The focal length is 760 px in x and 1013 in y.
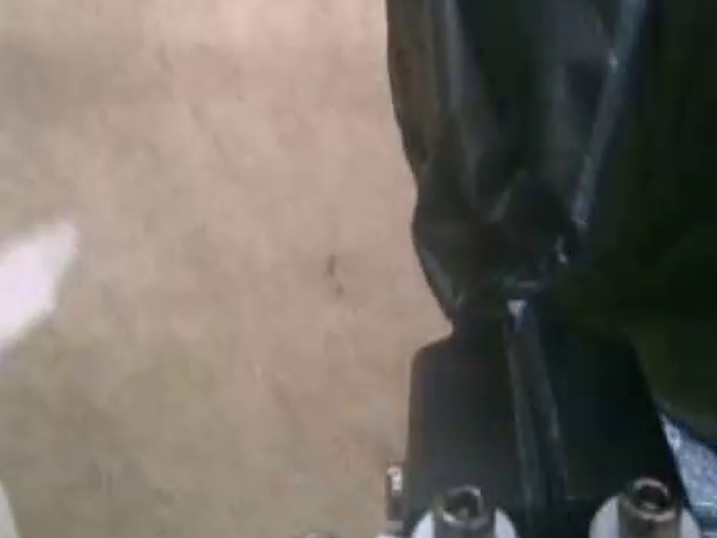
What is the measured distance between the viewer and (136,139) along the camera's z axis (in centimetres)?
55.3

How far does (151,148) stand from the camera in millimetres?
551

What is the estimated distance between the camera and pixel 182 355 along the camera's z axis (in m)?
0.48

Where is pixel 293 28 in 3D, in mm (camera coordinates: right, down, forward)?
(-52, -150, 647)

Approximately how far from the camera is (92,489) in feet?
1.41

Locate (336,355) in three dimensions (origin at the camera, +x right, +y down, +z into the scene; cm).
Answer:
(-1.3, 4.3, 50.5)

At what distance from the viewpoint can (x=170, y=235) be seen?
520 millimetres

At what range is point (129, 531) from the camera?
42.3 cm

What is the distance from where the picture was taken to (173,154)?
21.79 inches

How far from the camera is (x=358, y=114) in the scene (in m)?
0.62

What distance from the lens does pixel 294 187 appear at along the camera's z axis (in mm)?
566

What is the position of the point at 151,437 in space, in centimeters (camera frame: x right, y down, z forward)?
(-11.8, 7.4, 45.0)

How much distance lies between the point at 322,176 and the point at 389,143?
64mm
